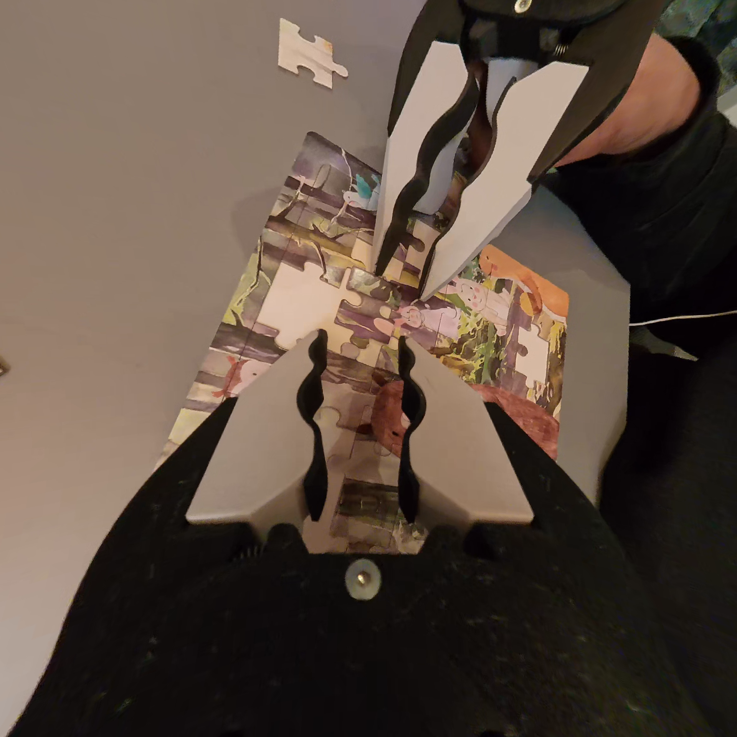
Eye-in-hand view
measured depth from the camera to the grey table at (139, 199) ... 13 centimetres
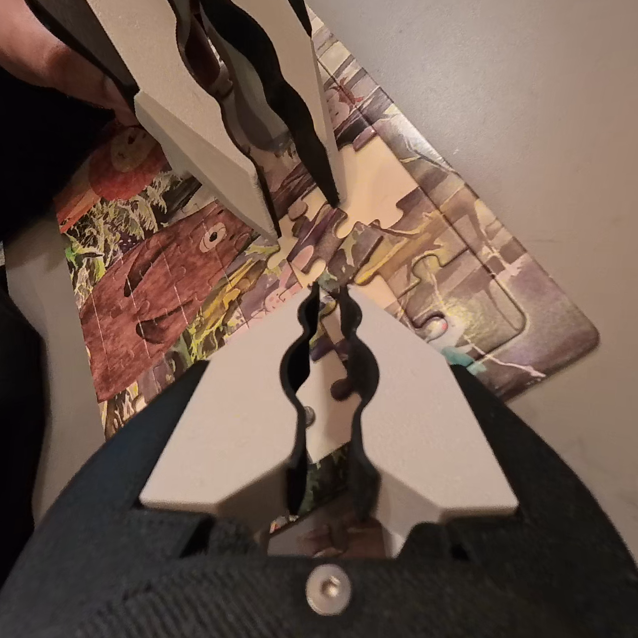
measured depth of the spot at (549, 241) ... 12 centimetres
